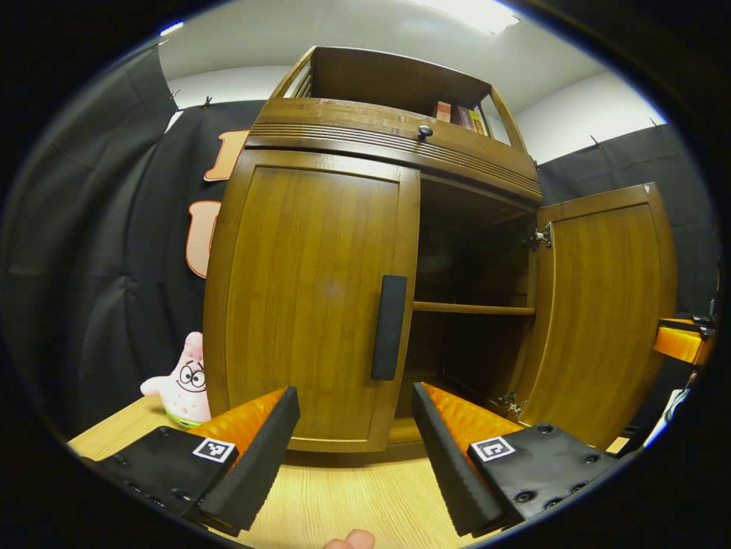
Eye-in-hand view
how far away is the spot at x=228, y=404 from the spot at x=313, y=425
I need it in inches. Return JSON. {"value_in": 5.2}
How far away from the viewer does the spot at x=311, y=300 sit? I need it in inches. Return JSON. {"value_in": 11.9}
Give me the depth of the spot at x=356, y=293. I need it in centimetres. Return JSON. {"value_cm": 31.3}
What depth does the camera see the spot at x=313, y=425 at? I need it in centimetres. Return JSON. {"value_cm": 29.3}
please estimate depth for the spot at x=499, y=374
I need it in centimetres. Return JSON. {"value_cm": 45.3}
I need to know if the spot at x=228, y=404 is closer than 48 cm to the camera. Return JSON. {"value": true}
